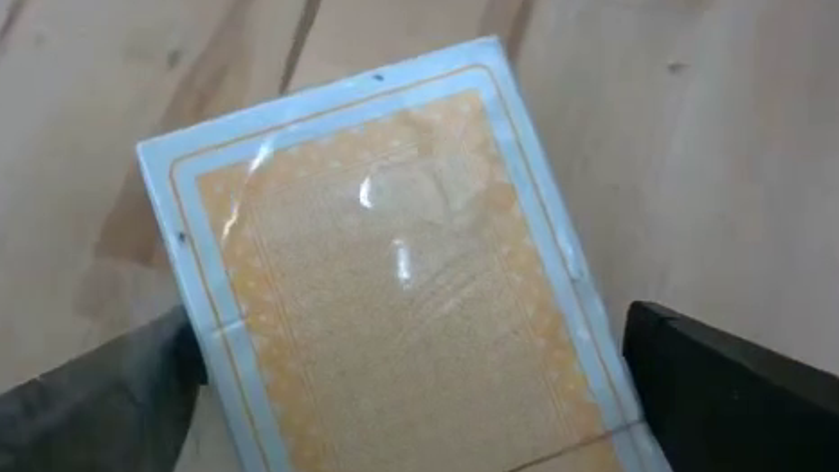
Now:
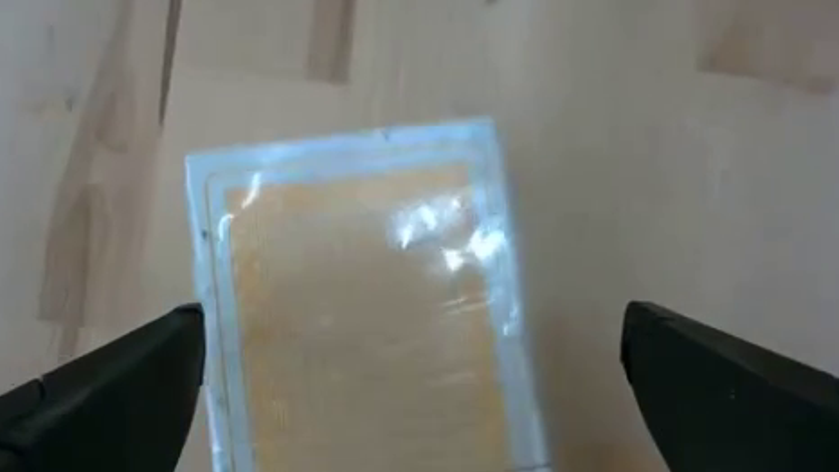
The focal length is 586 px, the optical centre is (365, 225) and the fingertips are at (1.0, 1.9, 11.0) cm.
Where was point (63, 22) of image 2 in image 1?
out of view
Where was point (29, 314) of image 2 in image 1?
[66, 300]
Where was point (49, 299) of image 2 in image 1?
[92, 287]
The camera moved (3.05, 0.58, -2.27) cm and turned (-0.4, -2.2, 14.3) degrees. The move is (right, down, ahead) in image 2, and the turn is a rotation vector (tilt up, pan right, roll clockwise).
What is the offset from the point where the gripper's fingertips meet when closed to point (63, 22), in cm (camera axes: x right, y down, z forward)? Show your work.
In image 1: out of view, so can't triangulate
Depth by eye ≈ 14.3 cm
Right of the camera = (x − centre x) × depth ÷ focal length = (63 − 365) × 14.3 ÷ 586 = -7.4 cm
Down from the camera = (y − centre y) × depth ÷ focal length = (22 − 225) × 14.3 ÷ 586 = -5.0 cm
From the fingertips = (right, down, depth) − fingertips = (-7.4, -5.0, 14.3) − (1.0, 1.9, 11.0) = (-8.4, -6.9, 3.3) cm
If I closed now, would that point be between the fingertips? no
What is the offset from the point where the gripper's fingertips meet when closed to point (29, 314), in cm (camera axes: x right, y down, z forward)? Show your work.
In image 1: (66, 300)
Lens distortion: small
Corrected for the turn = (66, 300) rotated by (0.4, 2.2, -14.3) degrees = (120, 362)
Shift in x = 120 − 29 = 91 px
Pixels from centre = 120 − 365 = -245 px
Depth = (focal length × move right − pixels from centre × move ahead) ÷ shift = (586 × 3.05 − (-245) × (-2.27)) ÷ 91 = (1787.3 − 556.15) ÷ 91 = 1231.15 ÷ 91 = 13.5 cm
Right of the camera = (x − centre x) × depth ÷ focal length = (29 − 365) × 13.5 ÷ 586 = -7.7 cm
Down from the camera = (y − centre y) × depth ÷ focal length = (314 − 225) × 13.5 ÷ 586 = 2.1 cm
From the fingertips = (right, down, depth) − fingertips = (-7.7, 2.1, 13.5) − (1.0, 1.9, 11.0) = (-8.7, 0.2, 2.5) cm
If I closed now, would that point be between the fingertips? no
